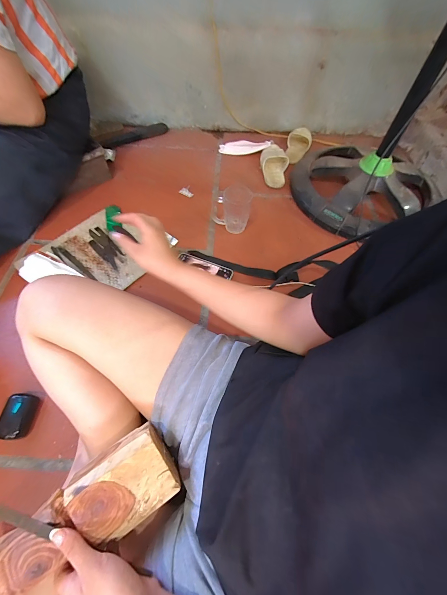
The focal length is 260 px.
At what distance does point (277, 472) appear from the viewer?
25.7 centimetres

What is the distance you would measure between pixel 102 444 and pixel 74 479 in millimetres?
55

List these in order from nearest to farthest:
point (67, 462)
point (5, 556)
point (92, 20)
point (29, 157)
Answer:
point (5, 556), point (67, 462), point (29, 157), point (92, 20)

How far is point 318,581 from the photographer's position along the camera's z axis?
0.586 ft

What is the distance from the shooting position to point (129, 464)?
31.7cm

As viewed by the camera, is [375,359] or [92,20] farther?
[92,20]

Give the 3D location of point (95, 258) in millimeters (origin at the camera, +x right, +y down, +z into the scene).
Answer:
(-354, -107, 694)

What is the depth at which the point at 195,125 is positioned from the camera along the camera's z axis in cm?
107.2

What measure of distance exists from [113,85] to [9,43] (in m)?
0.611

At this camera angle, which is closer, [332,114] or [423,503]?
[423,503]

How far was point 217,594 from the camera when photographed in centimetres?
28.2

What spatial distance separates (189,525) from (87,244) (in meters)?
0.682

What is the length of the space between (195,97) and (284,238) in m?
0.702

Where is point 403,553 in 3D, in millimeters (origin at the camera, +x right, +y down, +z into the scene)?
(102, 145, 149)

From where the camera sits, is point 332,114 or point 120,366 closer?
point 120,366

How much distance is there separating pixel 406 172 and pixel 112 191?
3.225 ft

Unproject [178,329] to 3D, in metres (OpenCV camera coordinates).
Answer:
(-0.074, 0.050, 0.413)

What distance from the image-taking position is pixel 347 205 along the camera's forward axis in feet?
2.621

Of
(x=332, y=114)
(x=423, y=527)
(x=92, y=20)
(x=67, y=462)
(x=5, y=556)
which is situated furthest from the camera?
(x=332, y=114)

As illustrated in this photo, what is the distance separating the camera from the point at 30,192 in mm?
669

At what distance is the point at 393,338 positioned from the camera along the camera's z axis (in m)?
0.165

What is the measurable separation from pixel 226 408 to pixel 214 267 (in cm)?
41.4

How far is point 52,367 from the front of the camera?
37.8 cm
